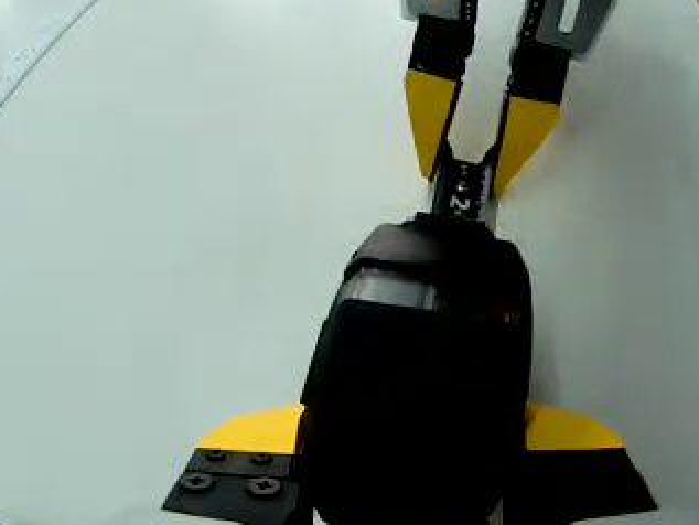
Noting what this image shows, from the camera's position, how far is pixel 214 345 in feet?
0.610

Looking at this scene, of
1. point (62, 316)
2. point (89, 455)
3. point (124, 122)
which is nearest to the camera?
point (89, 455)

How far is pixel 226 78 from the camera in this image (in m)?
0.271

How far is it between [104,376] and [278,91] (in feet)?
0.596

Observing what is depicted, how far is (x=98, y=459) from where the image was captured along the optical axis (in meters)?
0.167

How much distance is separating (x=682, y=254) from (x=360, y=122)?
17.5 cm

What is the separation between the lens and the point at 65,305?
206 mm

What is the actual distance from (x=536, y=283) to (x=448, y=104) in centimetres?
8.3

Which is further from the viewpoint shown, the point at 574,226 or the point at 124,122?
the point at 124,122

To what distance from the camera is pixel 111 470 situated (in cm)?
16.4

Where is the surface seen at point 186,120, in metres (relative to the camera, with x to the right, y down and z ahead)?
(-0.101, -0.081, 0.256)

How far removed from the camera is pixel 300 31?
286mm

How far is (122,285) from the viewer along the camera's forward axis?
20.7 centimetres

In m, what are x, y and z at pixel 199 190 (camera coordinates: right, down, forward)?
(-0.078, -0.034, 0.228)

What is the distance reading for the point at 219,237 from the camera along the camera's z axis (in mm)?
212

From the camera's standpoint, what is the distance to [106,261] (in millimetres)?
214

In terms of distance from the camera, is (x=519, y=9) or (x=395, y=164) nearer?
(x=395, y=164)

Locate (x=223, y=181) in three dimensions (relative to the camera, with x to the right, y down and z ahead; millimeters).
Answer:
(-65, -39, 227)

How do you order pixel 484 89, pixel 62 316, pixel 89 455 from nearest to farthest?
pixel 89 455, pixel 62 316, pixel 484 89

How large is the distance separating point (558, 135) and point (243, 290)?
0.562 ft

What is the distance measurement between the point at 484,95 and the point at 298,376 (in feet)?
0.571

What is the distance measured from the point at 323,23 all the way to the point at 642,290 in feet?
0.853

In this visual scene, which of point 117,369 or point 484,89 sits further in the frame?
point 484,89
